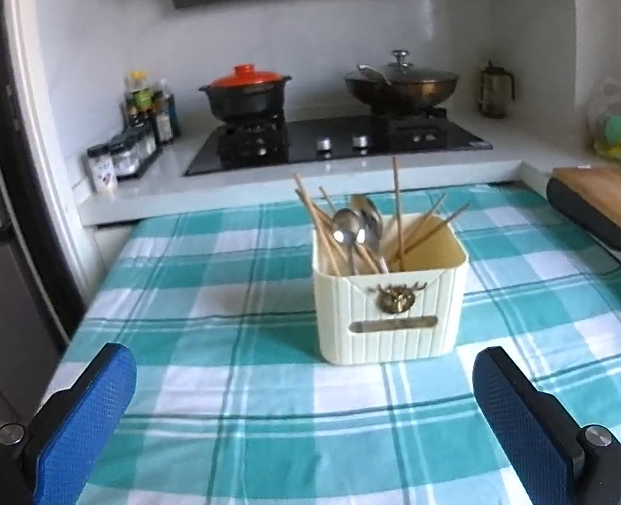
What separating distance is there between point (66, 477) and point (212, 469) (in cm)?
31.8

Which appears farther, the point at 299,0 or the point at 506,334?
the point at 299,0

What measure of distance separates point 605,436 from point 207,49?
1.381 m

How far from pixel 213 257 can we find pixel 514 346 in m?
0.499

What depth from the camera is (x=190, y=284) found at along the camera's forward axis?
62.1cm

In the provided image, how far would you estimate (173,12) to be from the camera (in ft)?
3.610

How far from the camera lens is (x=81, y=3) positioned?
30.53 inches

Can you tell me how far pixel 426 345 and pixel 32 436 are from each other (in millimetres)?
424

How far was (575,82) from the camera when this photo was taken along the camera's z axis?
32.38 inches

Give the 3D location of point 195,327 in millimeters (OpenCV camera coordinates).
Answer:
(-156, 103, 527)

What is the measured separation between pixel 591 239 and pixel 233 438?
2.241 feet

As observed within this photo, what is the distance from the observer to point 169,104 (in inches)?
47.14

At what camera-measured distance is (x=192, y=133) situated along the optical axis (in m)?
1.288

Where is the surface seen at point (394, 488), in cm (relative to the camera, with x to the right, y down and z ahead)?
(7.6, 21.2, 31.2)

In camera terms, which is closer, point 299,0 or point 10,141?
point 10,141

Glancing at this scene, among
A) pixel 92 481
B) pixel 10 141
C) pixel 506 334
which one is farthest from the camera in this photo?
pixel 10 141

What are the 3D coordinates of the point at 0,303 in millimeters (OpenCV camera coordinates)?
(-844, 150, 857)

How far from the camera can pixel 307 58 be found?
4.016 feet

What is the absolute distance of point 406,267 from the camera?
0.487 meters

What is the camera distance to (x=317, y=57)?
1.226m

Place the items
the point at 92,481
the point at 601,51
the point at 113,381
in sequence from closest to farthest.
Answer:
the point at 113,381, the point at 92,481, the point at 601,51

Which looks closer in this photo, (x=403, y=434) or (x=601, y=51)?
(x=403, y=434)

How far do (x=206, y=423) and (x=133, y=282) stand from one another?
0.335 meters
